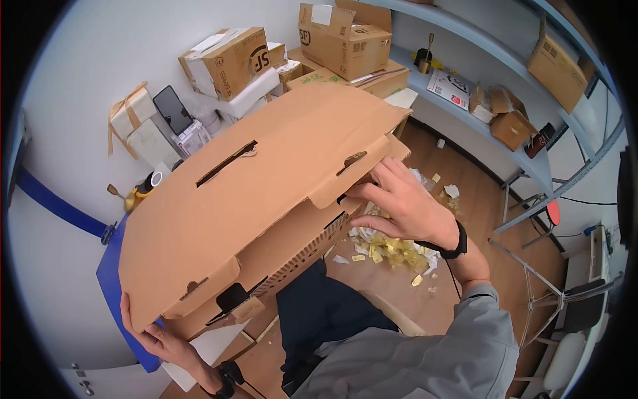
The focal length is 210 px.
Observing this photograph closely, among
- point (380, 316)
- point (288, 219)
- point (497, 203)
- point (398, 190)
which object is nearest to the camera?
point (398, 190)

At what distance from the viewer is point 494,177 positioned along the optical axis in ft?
3.701

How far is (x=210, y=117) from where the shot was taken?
0.584 m

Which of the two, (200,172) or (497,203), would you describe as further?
(497,203)

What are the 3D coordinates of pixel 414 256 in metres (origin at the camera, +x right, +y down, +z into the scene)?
(0.537, 0.330, 1.054)

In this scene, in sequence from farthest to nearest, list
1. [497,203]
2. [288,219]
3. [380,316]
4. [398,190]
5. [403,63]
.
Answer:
[497,203], [403,63], [380,316], [288,219], [398,190]

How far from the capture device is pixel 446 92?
80.4 cm

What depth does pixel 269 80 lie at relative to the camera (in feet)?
1.794

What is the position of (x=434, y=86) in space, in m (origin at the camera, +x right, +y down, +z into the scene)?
(0.580, -0.572, 0.817)

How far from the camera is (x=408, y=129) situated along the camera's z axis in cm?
154.1

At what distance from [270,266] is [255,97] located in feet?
1.672

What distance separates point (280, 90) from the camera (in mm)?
671

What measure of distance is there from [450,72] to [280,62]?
1.044 meters

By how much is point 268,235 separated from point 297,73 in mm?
644

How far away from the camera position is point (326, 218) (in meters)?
0.288

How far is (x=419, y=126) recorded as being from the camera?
59.80 inches

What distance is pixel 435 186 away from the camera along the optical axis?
4.368 ft

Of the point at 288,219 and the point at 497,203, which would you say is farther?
the point at 497,203

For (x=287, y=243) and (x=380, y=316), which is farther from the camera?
(x=380, y=316)

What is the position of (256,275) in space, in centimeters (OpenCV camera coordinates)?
(-8.6, 10.4, 25.2)

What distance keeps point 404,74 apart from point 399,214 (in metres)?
0.696

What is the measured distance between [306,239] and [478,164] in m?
1.615

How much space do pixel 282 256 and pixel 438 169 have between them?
1.551 meters
